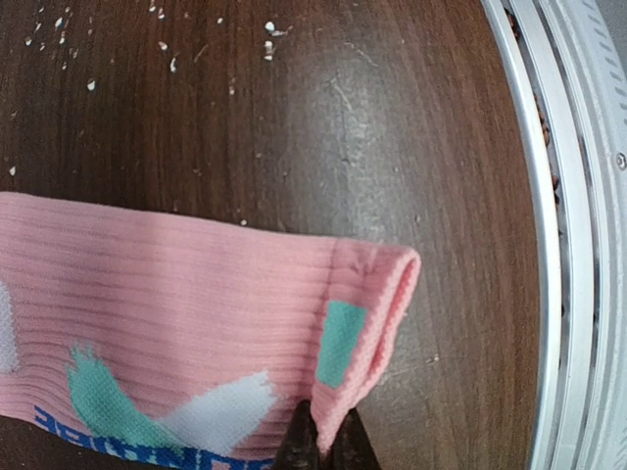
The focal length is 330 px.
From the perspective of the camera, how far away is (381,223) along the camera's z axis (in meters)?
0.105

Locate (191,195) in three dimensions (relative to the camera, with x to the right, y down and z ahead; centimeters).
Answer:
(-3.9, -1.5, 9.3)

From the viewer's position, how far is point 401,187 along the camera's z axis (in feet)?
0.350

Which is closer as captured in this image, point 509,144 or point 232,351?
point 232,351

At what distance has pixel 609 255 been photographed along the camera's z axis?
0.429 feet

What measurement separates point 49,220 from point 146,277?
4.0 cm

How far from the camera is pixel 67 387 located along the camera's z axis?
0.261ft

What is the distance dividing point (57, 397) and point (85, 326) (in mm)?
32

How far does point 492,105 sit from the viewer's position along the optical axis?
0.116 m

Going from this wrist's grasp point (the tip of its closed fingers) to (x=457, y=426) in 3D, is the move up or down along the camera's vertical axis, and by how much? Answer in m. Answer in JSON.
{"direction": "down", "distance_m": 0.021}

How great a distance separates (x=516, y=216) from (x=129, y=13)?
17.0 centimetres

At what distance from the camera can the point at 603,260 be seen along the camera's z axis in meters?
0.130

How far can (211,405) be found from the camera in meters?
0.087

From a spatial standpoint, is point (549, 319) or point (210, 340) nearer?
point (210, 340)

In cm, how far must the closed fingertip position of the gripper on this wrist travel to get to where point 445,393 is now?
4.9

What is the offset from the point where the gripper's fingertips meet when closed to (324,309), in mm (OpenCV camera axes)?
(0, -34, 0)

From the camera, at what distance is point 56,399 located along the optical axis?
0.258 ft

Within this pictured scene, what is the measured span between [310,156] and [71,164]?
0.262 ft

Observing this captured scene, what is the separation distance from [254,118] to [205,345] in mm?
69

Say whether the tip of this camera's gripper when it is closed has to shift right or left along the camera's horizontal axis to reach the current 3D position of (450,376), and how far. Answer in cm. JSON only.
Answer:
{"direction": "right", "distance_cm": 4.7}

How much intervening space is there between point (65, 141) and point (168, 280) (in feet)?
0.203

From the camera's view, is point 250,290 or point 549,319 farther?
point 549,319

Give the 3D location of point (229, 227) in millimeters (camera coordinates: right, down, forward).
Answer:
(-27, -5, 93)

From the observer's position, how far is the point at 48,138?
82 millimetres

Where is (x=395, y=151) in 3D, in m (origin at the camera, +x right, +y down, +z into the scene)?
(0.025, -0.032, 0.106)
